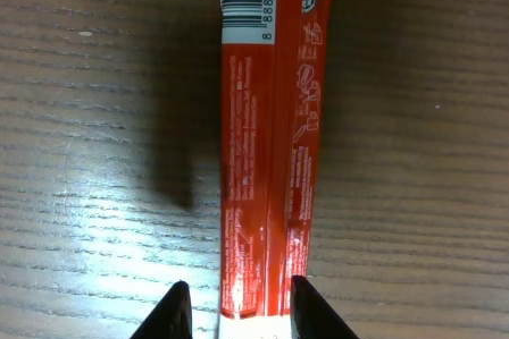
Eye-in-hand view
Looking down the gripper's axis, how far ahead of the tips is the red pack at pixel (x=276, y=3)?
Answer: 3.0 centimeters
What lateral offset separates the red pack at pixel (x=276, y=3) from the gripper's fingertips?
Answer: right by 1.1 centimeters
